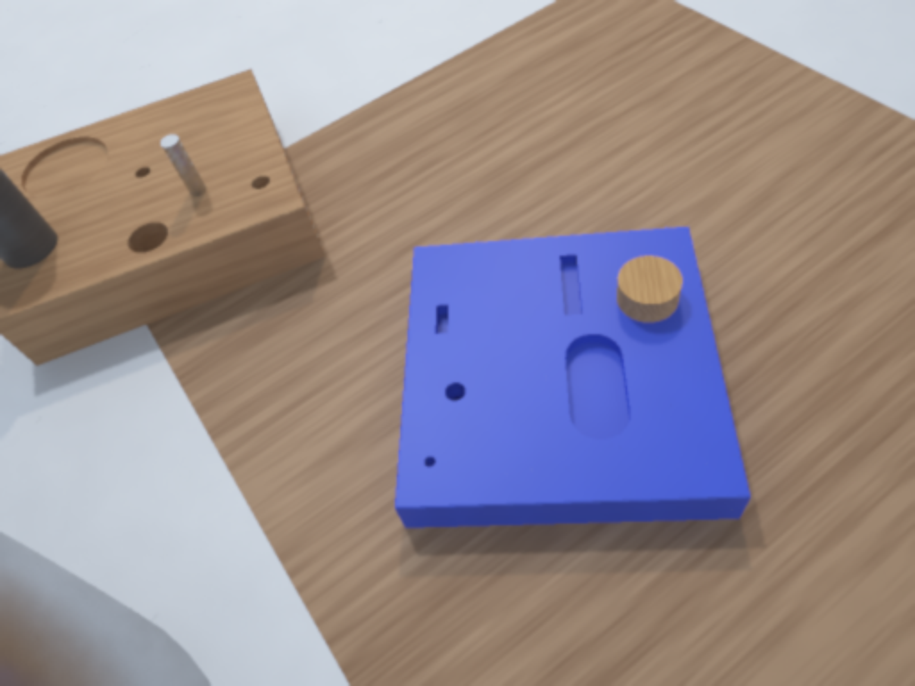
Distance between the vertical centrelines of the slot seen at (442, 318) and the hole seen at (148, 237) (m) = 0.140
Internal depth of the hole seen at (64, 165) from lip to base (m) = 0.003
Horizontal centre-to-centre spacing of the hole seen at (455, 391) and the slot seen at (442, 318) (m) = 0.035
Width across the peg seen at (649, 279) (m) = 0.024
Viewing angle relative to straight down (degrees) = 35
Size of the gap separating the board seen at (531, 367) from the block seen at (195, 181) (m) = 0.050
